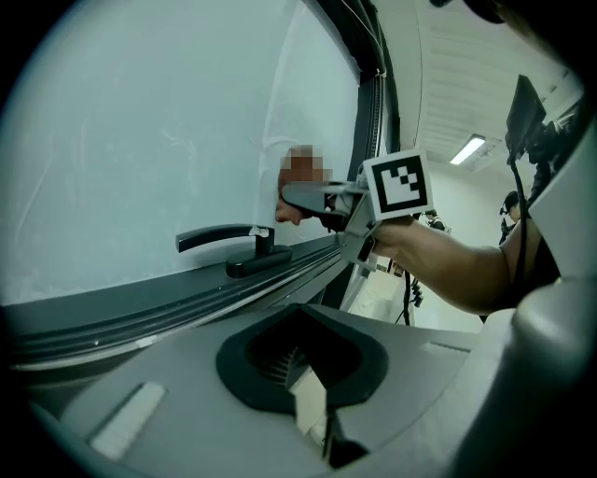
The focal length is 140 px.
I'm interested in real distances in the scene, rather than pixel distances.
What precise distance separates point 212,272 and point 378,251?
23.1cm

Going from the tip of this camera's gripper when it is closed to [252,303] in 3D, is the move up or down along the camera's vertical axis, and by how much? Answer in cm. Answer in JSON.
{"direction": "down", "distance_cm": 2.7}

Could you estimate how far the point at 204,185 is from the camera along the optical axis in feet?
0.483

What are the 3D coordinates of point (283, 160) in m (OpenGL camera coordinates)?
(-0.030, 0.141, -0.236)

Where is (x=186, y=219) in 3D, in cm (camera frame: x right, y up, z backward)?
(-13.5, 2.1, -14.0)

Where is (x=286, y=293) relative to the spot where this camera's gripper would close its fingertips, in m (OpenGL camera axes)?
(-0.029, -0.040, -0.115)

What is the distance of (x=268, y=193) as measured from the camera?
23.2 cm

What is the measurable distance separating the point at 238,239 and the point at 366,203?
0.184 m

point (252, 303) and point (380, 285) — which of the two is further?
point (380, 285)

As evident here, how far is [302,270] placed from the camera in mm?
246

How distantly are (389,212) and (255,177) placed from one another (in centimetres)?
18.9

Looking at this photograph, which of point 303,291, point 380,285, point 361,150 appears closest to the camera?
point 303,291

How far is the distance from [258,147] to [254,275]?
190 millimetres

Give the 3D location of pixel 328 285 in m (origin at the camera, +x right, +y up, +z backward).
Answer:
(0.142, -0.232, -0.658)

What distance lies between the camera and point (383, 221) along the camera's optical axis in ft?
0.497

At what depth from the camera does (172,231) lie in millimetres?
130

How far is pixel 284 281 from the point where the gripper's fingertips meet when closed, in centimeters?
10.0

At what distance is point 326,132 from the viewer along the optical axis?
0.316 meters

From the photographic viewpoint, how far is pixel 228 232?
0.145 metres

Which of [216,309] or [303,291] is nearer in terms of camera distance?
[216,309]

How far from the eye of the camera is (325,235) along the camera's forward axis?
0.475 m

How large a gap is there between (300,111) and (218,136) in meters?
0.189

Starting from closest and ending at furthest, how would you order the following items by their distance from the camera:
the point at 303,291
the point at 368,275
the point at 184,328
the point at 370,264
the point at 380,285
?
the point at 184,328
the point at 370,264
the point at 303,291
the point at 380,285
the point at 368,275

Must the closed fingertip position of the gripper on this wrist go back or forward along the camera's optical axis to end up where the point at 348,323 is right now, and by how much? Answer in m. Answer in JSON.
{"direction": "back", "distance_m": 0.037}

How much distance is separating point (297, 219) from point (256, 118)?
0.552 ft

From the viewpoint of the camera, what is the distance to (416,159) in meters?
0.101

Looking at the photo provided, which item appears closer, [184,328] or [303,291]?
[184,328]
